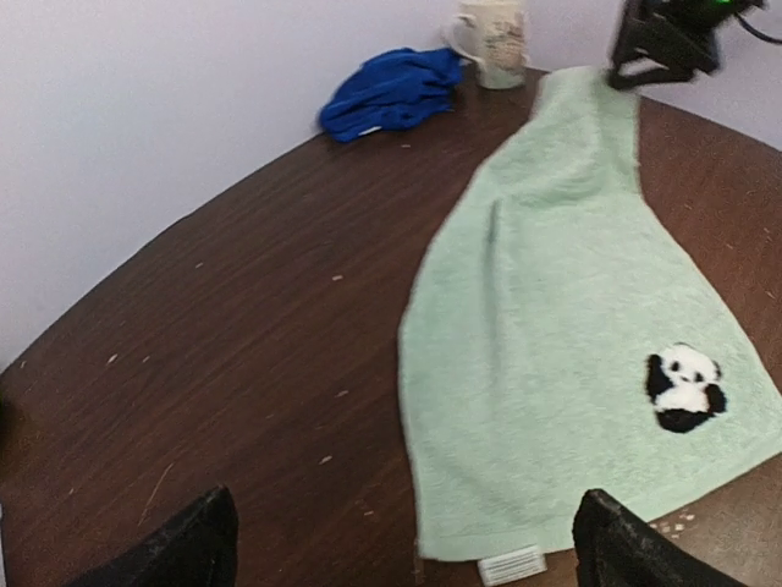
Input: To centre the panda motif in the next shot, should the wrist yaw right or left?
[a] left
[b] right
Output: b
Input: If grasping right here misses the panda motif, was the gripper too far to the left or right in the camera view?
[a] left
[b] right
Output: a
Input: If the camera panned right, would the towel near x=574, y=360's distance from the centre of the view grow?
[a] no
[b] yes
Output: a
